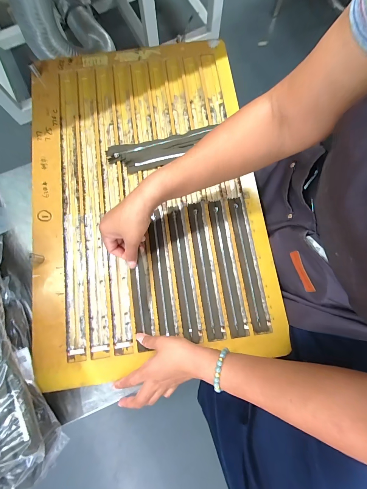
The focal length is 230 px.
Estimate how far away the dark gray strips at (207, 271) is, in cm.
42.9
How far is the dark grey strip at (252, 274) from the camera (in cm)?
43.1
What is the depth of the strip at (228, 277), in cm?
43.1
